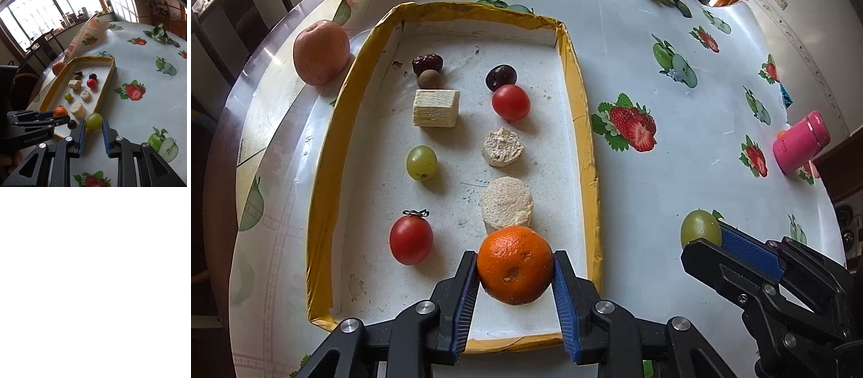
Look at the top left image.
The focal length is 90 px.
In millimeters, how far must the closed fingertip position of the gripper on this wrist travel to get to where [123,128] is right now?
97

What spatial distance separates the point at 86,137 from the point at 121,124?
0.087m

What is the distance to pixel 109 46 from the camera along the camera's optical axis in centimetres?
36.4

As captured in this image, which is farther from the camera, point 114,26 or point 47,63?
point 47,63

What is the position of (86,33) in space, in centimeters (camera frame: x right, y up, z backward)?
(-3.7, 35.1, -42.5)

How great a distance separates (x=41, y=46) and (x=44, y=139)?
126.4 centimetres

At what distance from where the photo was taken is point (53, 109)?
11.44 inches

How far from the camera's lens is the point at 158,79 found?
0.736ft

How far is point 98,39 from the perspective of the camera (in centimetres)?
41.6

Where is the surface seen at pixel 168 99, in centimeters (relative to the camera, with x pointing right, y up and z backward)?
(20.7, -1.2, -17.8)

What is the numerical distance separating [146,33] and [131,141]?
1.629ft

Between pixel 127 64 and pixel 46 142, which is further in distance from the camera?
pixel 127 64

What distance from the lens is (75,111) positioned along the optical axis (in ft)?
0.721

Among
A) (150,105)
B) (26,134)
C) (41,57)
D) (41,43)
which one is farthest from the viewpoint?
(41,57)

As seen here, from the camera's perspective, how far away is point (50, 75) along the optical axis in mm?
521

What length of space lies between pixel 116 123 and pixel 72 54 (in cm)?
40.9

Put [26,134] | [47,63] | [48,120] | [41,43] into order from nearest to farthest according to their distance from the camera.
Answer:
1. [26,134]
2. [48,120]
3. [41,43]
4. [47,63]

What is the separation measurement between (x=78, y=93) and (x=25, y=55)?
121.2 centimetres

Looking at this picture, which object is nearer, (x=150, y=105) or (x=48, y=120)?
(x=48, y=120)

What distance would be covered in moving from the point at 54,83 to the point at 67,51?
0.219 meters

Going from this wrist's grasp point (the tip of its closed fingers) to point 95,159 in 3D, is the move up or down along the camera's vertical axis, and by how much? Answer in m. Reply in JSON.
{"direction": "down", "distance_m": 0.103}

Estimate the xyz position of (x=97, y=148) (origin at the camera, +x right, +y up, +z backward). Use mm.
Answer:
(9, -125, -174)

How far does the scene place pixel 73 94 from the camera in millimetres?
300

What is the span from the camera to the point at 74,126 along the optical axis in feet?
0.700

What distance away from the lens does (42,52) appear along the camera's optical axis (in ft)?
3.202

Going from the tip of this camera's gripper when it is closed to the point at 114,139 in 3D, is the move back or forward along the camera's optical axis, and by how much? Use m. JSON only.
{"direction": "back", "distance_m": 0.051}

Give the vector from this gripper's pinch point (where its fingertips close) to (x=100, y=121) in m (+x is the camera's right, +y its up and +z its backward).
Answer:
(0.008, 0.008, 0.012)
